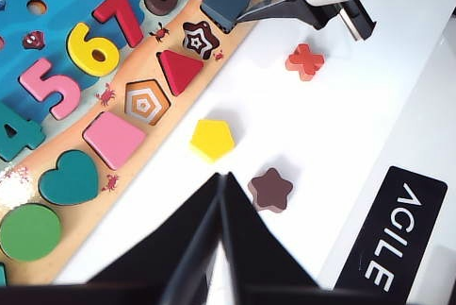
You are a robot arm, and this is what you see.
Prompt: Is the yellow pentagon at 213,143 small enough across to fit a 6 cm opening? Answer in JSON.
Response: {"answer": true}

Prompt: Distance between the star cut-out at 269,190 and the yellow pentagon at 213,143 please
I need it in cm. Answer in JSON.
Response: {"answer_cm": 6.7}

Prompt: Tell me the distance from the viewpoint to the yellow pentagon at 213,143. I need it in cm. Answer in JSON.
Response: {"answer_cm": 39.2}

